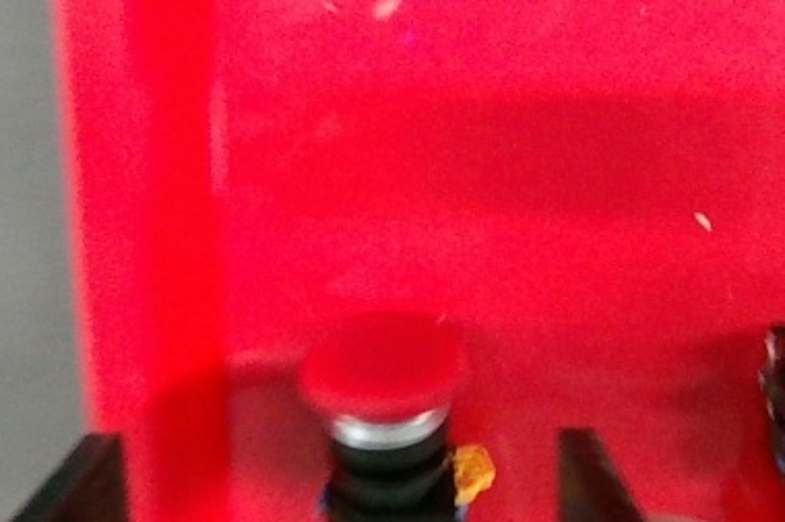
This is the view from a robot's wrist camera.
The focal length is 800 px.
> i wonder if the red button is wider than 1 inch
Yes or no?
Yes.
> In this picture, how far from the camera is the red button? (in inches)
7.7
